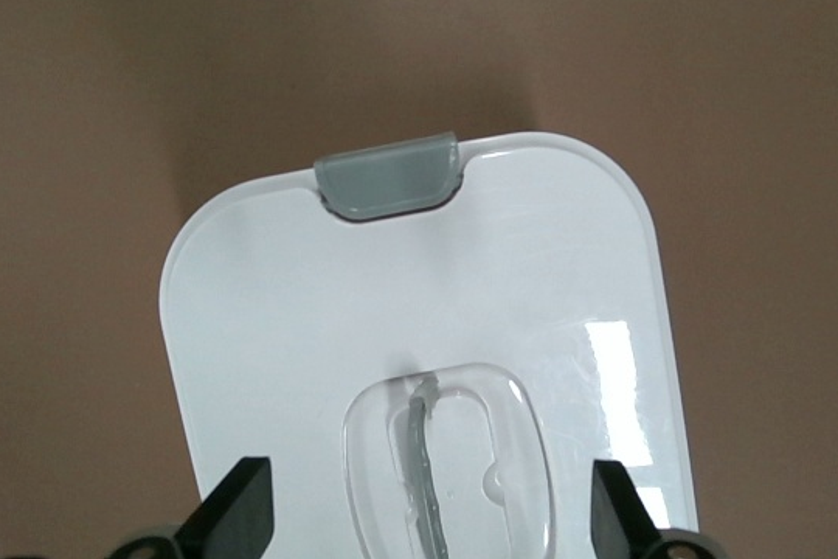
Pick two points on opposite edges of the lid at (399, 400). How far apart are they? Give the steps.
Real span: about 23.4 cm
Endpoints: (188, 435), (672, 357)
Apparent span = sqrt((672 - 188)^2 + (435 - 357)^2) = 490 px
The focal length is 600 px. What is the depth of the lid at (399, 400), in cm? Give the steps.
Depth = focal length * real span / apparent span = 600 * 23.4 / 490 = 28.7 cm
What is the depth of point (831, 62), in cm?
43.5
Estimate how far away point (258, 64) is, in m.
0.41
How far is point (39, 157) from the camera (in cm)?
40.8
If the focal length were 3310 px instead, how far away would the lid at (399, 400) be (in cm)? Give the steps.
Depth = focal length * real span / apparent span = 3310 * 23.4 / 490 = 158.1 cm
